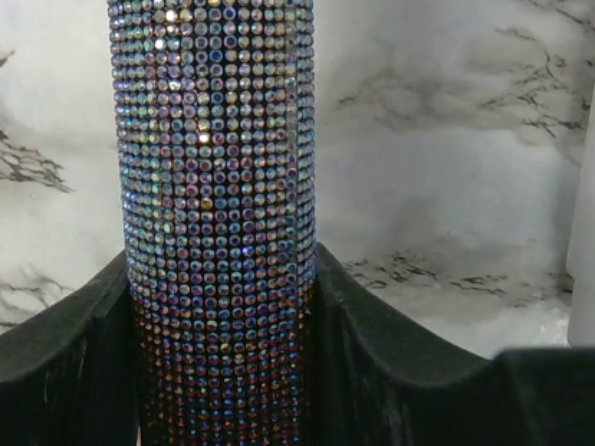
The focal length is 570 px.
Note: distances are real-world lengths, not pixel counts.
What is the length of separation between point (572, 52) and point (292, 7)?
0.309ft

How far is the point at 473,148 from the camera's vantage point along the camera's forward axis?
6.52 inches

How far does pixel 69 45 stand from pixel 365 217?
12.5 centimetres

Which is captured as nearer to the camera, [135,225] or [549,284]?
[135,225]

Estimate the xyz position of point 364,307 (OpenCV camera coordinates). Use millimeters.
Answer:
(11, 14, 98)

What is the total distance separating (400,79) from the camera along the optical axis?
0.166 m

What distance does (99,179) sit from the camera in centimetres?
21.1

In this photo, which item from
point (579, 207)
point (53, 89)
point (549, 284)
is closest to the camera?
point (579, 207)

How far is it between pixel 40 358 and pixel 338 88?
12.5 centimetres

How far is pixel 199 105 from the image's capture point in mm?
89

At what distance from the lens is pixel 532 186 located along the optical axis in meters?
0.164

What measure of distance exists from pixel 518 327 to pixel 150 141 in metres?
0.131

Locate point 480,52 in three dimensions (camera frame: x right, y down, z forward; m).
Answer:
(0.051, -0.048, 0.158)

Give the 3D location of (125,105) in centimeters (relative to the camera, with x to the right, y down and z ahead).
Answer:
(-3.0, -2.0, 9.5)

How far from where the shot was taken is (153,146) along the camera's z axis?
0.093 meters

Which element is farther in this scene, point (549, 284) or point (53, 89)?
point (53, 89)

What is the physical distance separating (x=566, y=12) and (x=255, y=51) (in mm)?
101

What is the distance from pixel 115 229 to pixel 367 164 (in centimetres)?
10.1

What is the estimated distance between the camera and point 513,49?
155 mm

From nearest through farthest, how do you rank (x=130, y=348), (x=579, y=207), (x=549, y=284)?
(x=130, y=348) → (x=579, y=207) → (x=549, y=284)

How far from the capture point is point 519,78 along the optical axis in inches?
6.16

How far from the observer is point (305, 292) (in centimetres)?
10.7

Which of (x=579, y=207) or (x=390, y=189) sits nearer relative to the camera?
(x=579, y=207)
